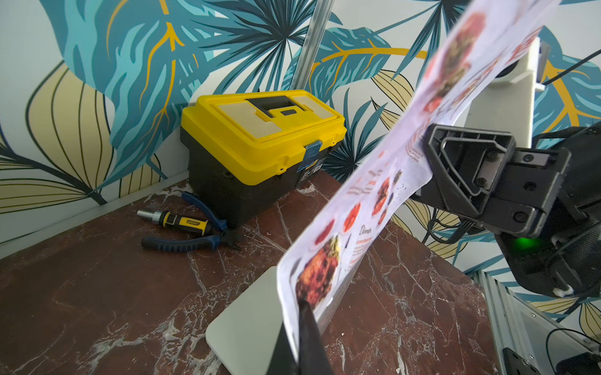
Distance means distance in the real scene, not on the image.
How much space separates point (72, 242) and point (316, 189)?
482 millimetres

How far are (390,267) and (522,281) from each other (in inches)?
11.04

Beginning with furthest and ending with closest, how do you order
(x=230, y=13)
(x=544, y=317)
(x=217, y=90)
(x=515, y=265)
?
(x=544, y=317)
(x=217, y=90)
(x=230, y=13)
(x=515, y=265)

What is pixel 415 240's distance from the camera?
0.620m

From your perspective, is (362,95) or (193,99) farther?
(362,95)

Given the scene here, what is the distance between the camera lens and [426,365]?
375mm

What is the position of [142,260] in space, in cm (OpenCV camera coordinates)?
(-23.6, 10.3, 31.9)

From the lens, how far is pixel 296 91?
0.546 metres

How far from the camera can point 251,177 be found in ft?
1.022

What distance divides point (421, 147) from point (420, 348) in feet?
1.339

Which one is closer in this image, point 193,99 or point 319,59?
point 193,99

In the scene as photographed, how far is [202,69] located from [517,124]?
0.450 meters

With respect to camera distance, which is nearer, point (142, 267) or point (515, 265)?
point (515, 265)

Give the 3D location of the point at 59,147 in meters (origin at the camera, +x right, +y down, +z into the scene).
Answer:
(-0.320, -0.050, 0.282)

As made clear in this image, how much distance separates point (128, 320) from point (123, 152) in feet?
0.796

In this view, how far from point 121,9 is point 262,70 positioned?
12.35 inches

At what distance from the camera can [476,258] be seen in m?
0.634

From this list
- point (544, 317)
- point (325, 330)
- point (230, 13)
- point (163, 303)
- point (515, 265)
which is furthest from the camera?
point (544, 317)

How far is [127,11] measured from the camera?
10.53 inches

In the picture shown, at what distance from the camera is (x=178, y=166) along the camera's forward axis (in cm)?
47.2

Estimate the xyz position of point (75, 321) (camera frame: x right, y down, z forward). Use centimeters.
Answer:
(-26.3, 14.7, 24.9)

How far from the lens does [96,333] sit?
0.815ft

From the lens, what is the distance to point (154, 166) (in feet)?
1.385
